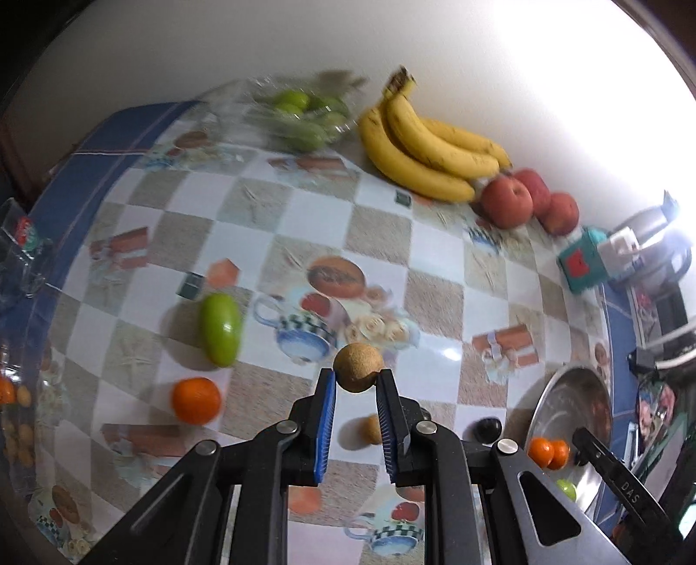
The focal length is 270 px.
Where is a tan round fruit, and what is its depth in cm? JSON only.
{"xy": [358, 368], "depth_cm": 12.0}
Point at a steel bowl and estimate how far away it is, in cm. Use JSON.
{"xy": [561, 378], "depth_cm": 23.4}
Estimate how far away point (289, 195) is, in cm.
25.5
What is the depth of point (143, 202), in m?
0.21
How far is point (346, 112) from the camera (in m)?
0.28
